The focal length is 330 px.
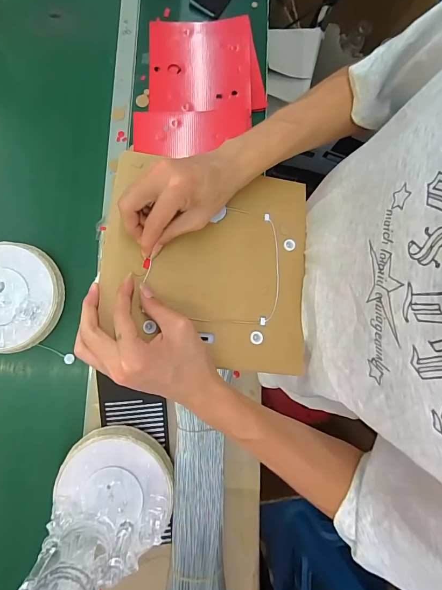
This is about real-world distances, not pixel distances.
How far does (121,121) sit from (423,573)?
2.622 ft

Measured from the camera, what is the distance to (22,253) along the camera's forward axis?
0.607 meters

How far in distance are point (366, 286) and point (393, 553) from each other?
0.713ft

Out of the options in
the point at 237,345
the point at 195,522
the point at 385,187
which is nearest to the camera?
the point at 385,187

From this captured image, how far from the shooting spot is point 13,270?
606 mm

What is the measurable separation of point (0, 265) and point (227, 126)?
0.529 meters

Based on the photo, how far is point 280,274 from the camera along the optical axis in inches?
14.72

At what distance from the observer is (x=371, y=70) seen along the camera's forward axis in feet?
1.028

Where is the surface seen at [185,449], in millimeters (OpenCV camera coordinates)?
(-69, 275, 638)

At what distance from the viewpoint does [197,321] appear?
343 millimetres

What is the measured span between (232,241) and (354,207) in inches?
4.92

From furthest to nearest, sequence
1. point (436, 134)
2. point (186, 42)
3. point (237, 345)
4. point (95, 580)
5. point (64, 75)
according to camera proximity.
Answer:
point (64, 75) > point (186, 42) > point (95, 580) > point (237, 345) > point (436, 134)

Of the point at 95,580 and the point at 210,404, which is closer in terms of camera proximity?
the point at 210,404

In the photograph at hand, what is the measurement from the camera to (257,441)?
0.322 metres

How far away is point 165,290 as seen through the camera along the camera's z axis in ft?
1.111

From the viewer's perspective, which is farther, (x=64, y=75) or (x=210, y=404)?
(x=64, y=75)

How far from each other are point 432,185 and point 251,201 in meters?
0.191

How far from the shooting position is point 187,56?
2.264 feet

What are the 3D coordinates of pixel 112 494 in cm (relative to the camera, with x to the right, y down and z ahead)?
(-18.9, 33.7, 59.8)

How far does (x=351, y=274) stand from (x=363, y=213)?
0.051 m

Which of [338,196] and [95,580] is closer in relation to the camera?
[338,196]

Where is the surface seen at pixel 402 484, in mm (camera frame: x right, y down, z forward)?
(150, 156, 317)

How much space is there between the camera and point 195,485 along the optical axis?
0.630 meters
